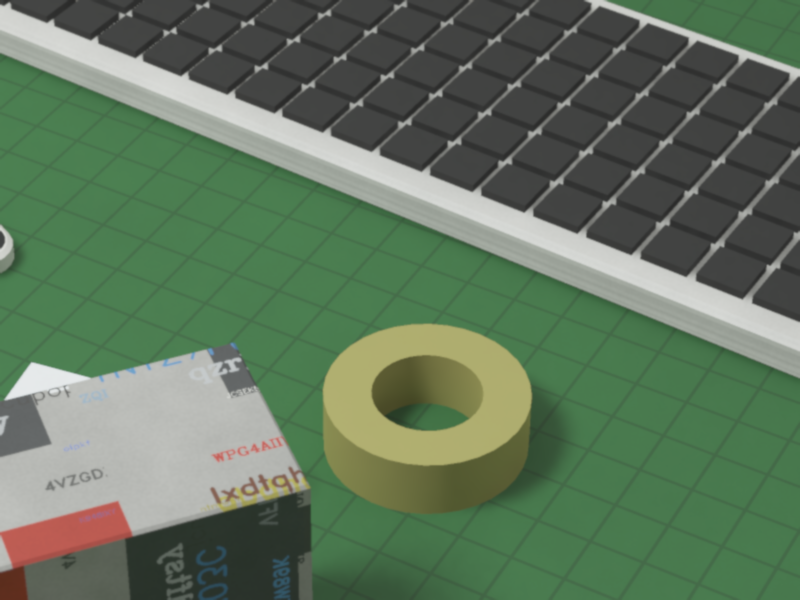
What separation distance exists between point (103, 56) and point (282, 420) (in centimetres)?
17.7

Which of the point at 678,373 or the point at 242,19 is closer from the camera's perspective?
the point at 678,373

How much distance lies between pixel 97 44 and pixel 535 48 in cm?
14.9

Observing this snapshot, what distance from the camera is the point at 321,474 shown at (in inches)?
27.98

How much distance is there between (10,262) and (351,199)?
11.2 cm

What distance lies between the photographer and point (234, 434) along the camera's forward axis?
0.596 meters

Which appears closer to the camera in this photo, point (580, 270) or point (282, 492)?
point (282, 492)

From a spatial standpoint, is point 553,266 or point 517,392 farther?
point 553,266

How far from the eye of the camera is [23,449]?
0.591 meters

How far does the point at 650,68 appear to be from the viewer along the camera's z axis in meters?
0.836

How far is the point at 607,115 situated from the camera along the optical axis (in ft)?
2.679

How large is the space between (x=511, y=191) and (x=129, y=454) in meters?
0.228

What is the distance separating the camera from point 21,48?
0.856 metres

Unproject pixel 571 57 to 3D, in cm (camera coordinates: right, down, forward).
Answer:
(5.8, -8.2, 84.0)

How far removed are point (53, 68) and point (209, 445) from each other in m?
0.293

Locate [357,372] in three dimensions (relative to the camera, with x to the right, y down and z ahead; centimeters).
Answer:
(-1.2, 2.1, 71.5)

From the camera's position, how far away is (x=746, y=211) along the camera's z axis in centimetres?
78.2

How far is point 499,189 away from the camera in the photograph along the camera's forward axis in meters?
0.784

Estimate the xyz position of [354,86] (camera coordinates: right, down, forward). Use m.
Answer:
(-0.015, -0.071, 0.826)

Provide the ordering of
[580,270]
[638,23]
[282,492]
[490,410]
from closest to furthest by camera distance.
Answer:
1. [282,492]
2. [490,410]
3. [580,270]
4. [638,23]

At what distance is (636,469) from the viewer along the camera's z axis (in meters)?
0.714

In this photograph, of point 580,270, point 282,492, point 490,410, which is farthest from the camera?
point 580,270
